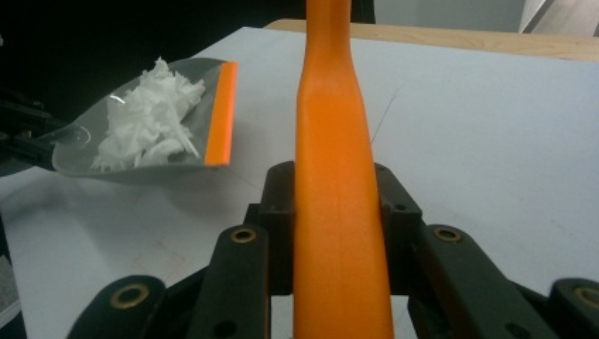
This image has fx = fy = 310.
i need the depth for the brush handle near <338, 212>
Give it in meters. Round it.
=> About 0.08 m.
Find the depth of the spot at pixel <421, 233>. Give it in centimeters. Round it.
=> About 7 cm.
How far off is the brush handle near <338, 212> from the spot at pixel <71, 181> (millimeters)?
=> About 399 mm.
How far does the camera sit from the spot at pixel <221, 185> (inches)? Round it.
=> About 12 in.
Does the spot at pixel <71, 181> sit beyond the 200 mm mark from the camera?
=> Yes.
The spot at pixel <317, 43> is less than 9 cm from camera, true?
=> No.
